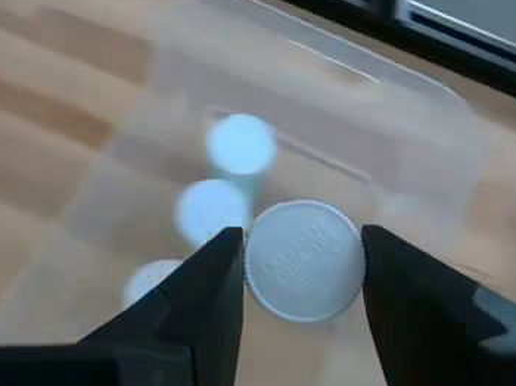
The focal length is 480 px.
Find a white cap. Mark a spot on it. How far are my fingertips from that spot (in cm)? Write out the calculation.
Where the fingertips would meet: pixel (312, 244), depth: about 10.9 cm
White cap: pixel (304, 254), depth: about 9.8 cm
Forward = object depth - fingertip depth = 9.8 - 10.9 = -1.1 cm
Right of the fingertips: about -0.3 cm
Down from the fingertips: about 0.0 cm
Straight-line distance = sqrt(forward^2 + right^2 + down^2) = sqrt((-1.1)^2 + (-0.3)^2 + 0.0^2) = 1.1 cm
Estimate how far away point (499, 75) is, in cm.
29.8
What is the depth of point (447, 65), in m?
0.305
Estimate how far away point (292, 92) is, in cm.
28.3
